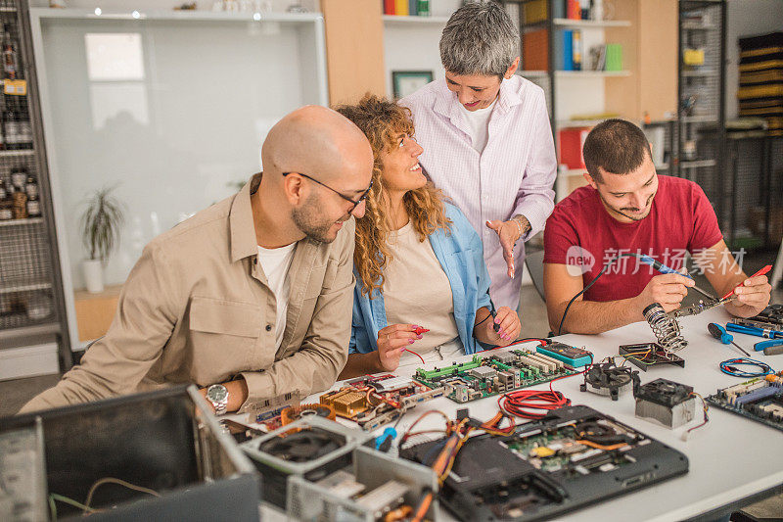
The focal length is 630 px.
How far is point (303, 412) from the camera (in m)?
1.429
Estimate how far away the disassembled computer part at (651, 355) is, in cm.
180.4
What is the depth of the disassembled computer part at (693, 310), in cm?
197.2
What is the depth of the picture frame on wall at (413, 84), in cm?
539.5
